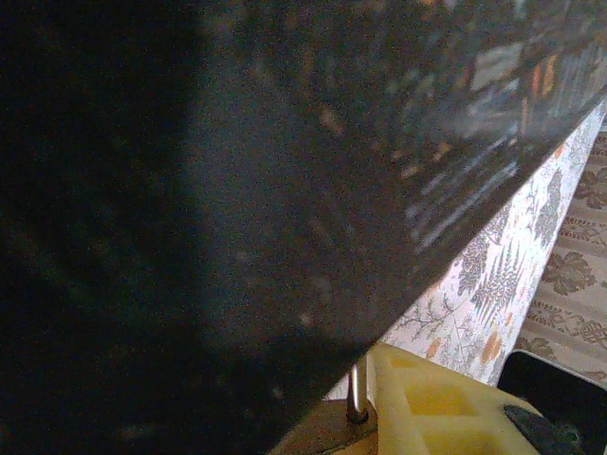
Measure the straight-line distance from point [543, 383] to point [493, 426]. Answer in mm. about 113 millimetres
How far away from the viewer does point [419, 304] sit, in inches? about 9.9 inches
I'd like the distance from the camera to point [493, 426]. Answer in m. about 0.057 metres
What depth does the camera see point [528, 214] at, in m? about 0.388 metres
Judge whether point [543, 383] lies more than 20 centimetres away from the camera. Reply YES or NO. NO
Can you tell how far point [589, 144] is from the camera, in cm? about 51.4 centimetres
